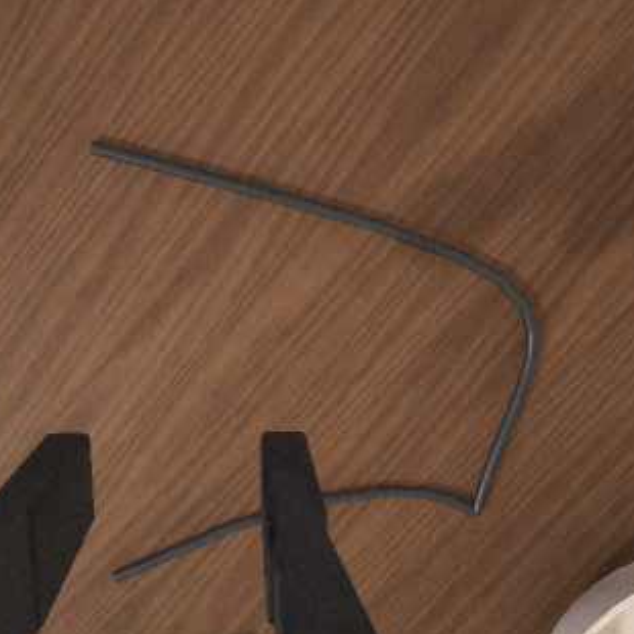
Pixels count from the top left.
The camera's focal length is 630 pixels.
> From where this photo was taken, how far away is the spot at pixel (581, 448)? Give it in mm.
246 millimeters
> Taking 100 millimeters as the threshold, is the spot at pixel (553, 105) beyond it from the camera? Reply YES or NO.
YES
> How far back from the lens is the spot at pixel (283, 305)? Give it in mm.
221 millimeters
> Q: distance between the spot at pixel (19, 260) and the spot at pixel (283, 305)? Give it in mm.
92 millimeters
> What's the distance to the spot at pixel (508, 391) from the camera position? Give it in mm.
238 millimeters
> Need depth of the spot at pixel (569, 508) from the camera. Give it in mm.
250 millimeters
